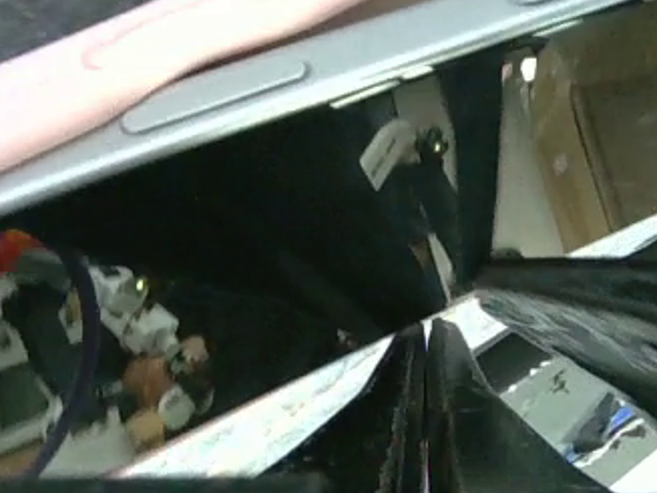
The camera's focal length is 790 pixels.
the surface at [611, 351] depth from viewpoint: 11 cm
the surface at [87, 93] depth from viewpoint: 7 cm
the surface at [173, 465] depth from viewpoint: 15 cm
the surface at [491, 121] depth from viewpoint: 9 cm
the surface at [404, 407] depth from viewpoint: 10 cm
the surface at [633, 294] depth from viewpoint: 10 cm
